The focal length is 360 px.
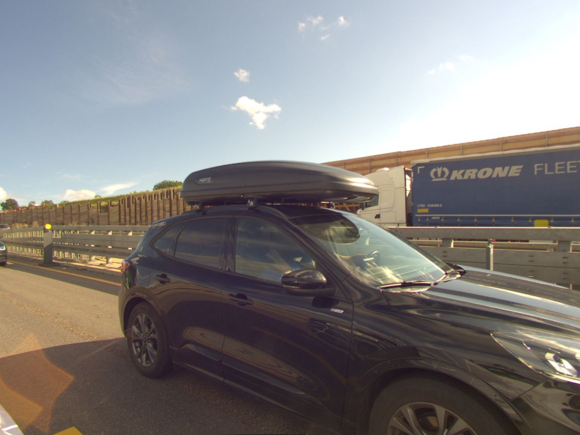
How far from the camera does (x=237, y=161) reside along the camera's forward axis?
3.43m

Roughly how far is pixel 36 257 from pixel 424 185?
56.2ft

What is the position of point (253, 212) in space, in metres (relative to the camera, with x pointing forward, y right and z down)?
(2.88, -0.30, -0.04)

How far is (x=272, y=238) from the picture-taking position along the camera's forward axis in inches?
104

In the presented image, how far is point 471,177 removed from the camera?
1468 cm

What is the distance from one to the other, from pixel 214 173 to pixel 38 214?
72.5 metres

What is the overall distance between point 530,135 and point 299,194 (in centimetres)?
1975

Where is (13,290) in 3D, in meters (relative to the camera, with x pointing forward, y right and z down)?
(7.70, -6.16, 1.59)

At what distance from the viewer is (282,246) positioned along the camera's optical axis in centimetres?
361

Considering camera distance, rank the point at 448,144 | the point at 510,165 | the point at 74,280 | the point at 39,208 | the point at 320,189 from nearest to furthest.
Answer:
the point at 320,189
the point at 74,280
the point at 510,165
the point at 448,144
the point at 39,208

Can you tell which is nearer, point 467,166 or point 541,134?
point 467,166

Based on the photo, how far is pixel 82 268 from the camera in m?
11.4

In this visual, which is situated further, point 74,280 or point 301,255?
point 74,280

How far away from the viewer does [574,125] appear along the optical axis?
688 inches

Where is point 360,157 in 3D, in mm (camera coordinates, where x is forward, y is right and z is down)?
(23943, 4610, -3793)

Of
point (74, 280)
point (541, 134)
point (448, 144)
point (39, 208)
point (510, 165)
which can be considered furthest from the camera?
point (39, 208)

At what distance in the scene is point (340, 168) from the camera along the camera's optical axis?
24.8 meters

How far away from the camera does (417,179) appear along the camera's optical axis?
633 inches

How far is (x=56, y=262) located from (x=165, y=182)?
458 inches

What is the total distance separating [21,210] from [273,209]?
271ft

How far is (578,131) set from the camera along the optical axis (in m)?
17.4

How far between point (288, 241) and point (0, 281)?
367 inches

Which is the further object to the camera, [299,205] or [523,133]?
[523,133]
